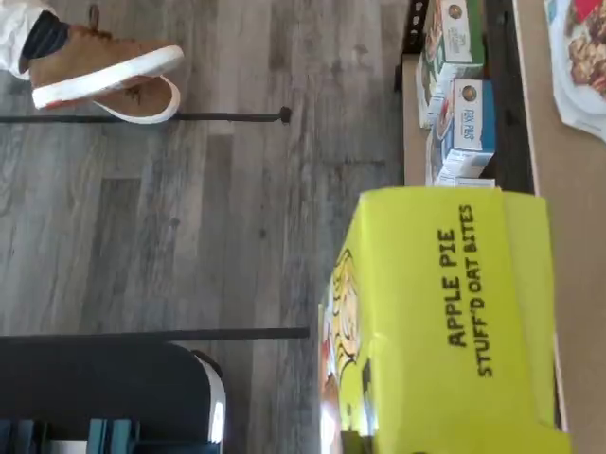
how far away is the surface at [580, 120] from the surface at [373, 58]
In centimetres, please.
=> That's roughly 97 cm.
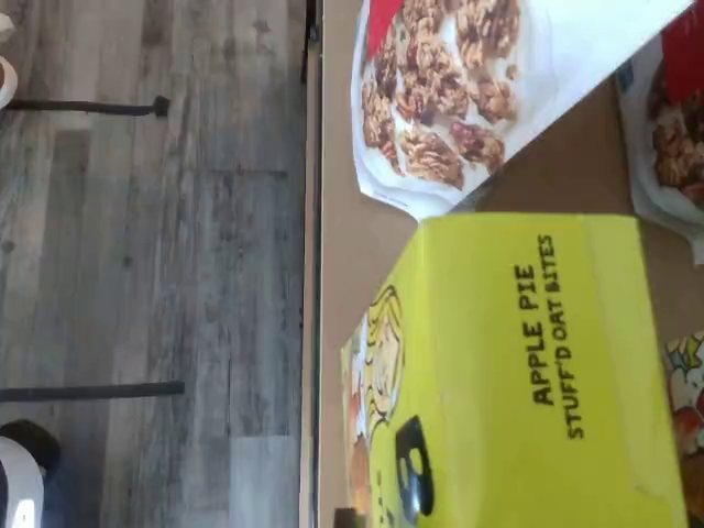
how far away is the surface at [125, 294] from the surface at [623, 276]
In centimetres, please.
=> That's roughly 96 cm.
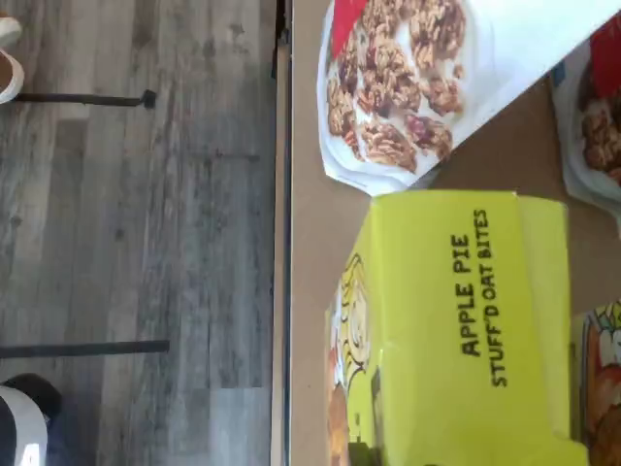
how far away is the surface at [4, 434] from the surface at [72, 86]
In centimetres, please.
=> That's roughly 72 cm.
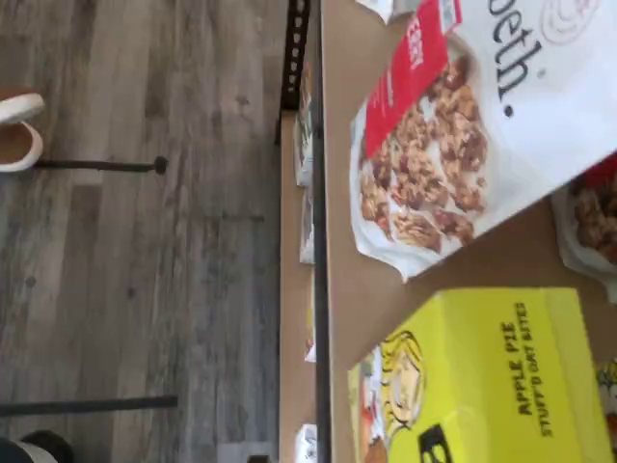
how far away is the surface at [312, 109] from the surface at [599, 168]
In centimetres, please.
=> That's roughly 21 cm.
